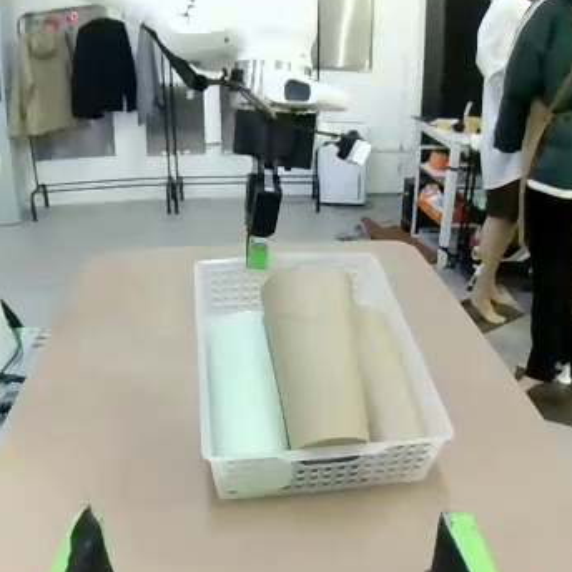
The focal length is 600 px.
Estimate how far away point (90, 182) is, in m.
3.967
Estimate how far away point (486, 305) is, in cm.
259.1
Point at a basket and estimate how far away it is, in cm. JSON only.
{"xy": [225, 285], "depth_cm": 67.1}
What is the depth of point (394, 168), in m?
4.030
